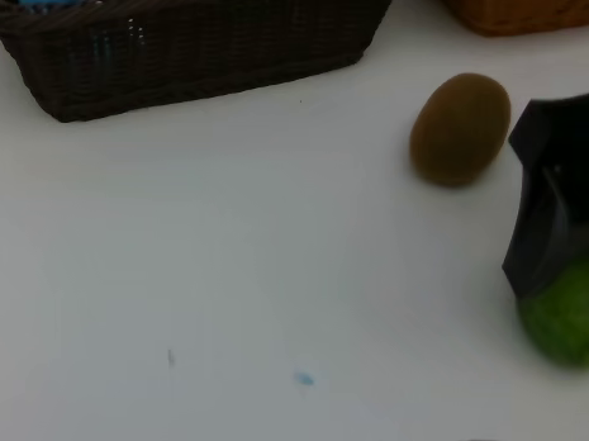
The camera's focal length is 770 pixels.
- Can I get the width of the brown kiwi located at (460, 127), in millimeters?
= 54
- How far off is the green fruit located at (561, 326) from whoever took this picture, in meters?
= 0.382
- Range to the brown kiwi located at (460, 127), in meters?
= 0.465
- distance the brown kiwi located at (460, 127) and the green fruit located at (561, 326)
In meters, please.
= 0.143
